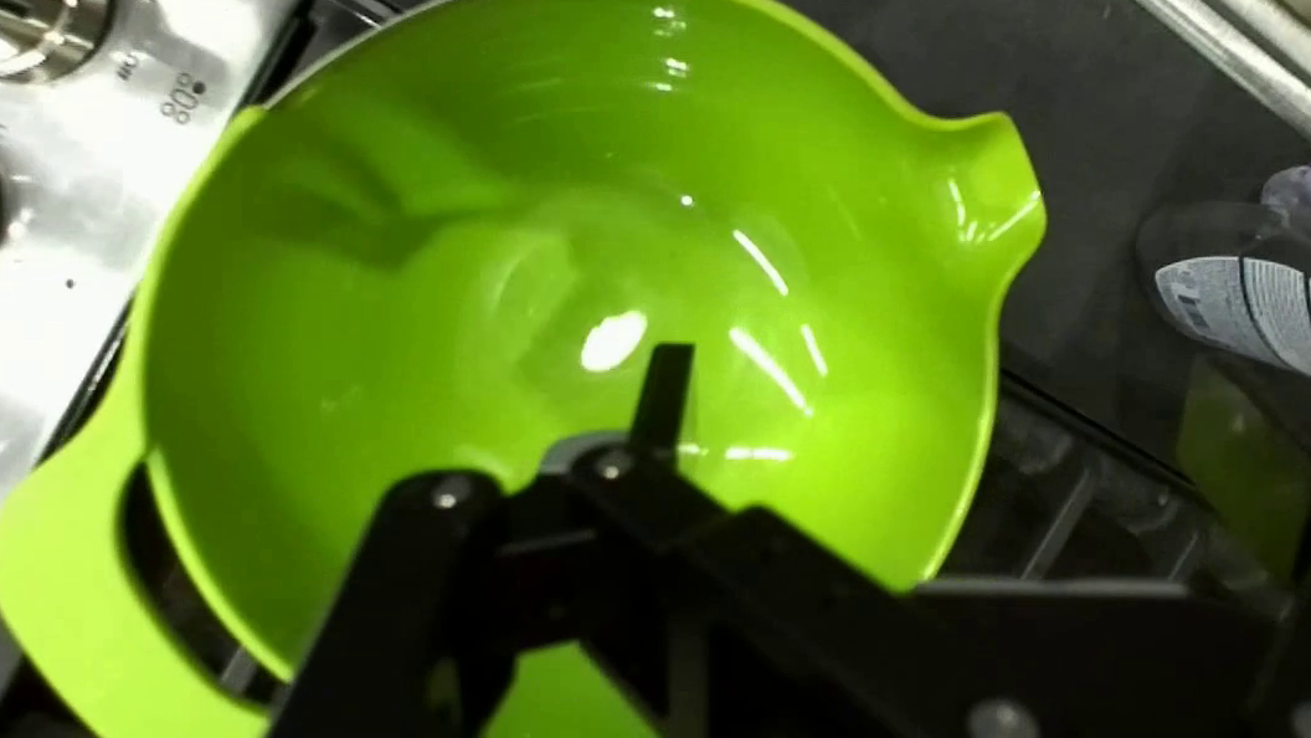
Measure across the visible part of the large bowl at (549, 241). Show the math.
Physical size ≈ 21.6 cm
Edges: (92, 419), (1044, 205)
Size in the image = sqrt((1044 - 92)^2 + (419 - 205)^2) = 976 px
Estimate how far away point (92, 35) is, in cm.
26.4
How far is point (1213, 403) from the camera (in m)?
0.152
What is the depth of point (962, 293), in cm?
23.9
